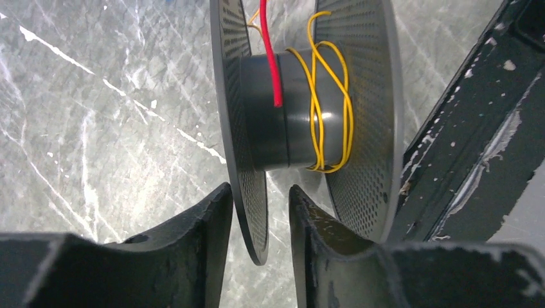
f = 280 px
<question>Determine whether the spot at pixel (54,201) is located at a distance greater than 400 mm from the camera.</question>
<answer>no</answer>
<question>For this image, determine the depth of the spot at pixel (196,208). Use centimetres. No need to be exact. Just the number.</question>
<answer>10</answer>
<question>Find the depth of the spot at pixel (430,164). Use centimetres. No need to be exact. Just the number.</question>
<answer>29</answer>
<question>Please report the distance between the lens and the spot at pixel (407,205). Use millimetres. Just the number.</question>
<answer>291</answer>
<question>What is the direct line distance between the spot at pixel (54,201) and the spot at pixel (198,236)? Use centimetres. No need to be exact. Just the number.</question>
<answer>31</answer>
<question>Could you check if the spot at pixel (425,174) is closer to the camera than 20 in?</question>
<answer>yes</answer>
